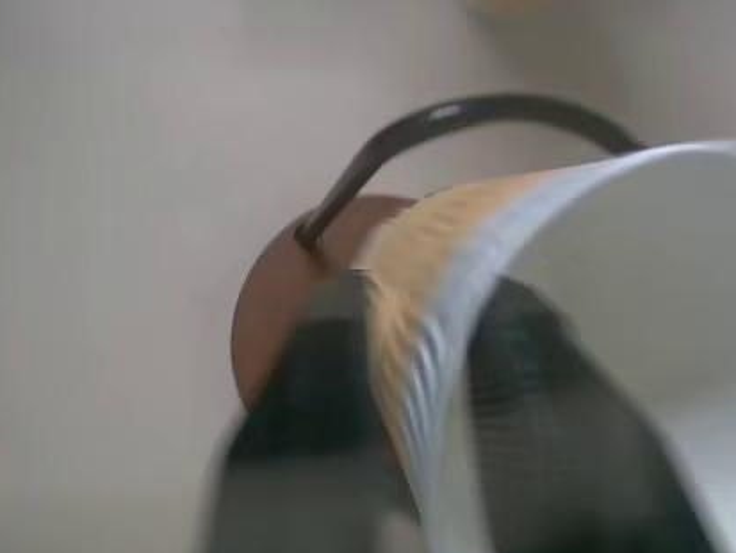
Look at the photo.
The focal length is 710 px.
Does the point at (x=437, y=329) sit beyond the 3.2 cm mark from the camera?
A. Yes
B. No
A

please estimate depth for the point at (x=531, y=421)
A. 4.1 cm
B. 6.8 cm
B

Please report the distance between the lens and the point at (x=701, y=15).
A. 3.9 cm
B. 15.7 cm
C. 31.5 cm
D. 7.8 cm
C

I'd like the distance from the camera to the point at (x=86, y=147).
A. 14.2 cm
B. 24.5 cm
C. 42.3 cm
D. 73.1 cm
B

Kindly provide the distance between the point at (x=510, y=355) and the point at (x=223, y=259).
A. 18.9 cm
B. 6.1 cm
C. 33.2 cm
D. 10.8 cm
A

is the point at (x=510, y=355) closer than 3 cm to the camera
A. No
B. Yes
A

